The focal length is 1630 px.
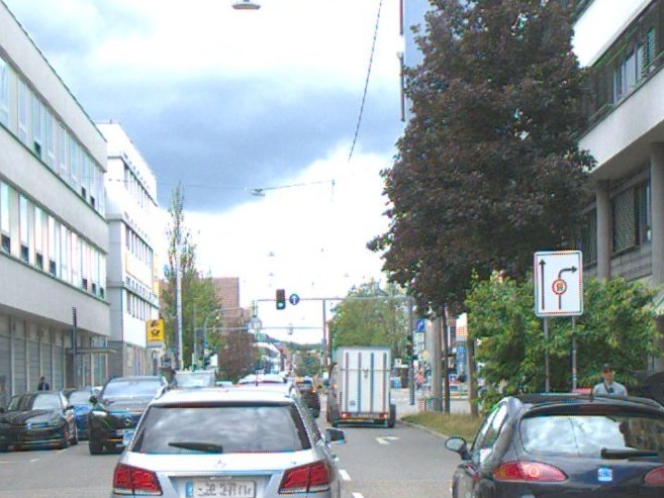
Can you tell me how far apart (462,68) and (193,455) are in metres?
28.7

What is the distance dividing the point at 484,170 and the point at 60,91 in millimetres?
29989

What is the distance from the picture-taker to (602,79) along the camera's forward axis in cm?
4582

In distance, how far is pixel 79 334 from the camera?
7744cm

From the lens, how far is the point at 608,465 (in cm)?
1107

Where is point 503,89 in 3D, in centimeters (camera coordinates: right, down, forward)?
(421, -372, 4035)

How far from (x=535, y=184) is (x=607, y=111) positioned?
857 centimetres

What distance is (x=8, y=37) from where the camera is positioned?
54.5 meters

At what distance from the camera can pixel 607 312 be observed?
33.0 m

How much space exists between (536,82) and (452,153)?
9.03ft

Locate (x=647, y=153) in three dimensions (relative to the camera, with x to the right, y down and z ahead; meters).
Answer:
(8.50, -2.45, 44.27)

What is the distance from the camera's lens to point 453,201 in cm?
3871

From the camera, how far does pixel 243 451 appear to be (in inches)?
472

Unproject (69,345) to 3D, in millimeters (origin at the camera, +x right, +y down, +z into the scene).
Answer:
(-11742, 4151, 72827)

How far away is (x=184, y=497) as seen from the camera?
14.0 meters

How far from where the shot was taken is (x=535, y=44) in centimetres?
3995
